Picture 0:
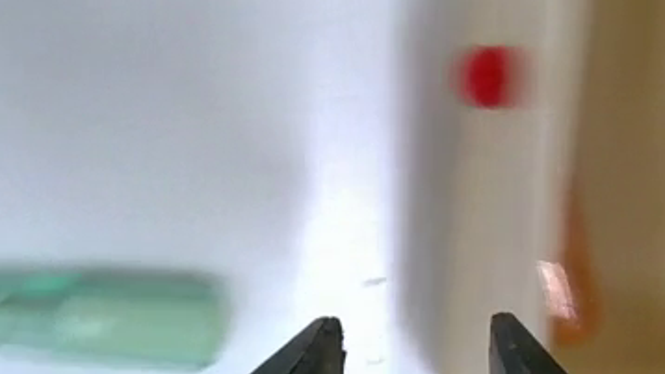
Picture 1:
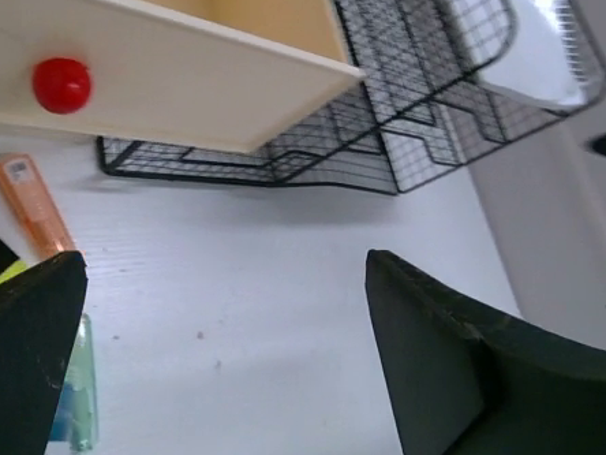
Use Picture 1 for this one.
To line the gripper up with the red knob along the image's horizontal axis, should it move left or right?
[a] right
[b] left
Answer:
b
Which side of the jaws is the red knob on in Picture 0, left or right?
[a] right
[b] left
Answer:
a
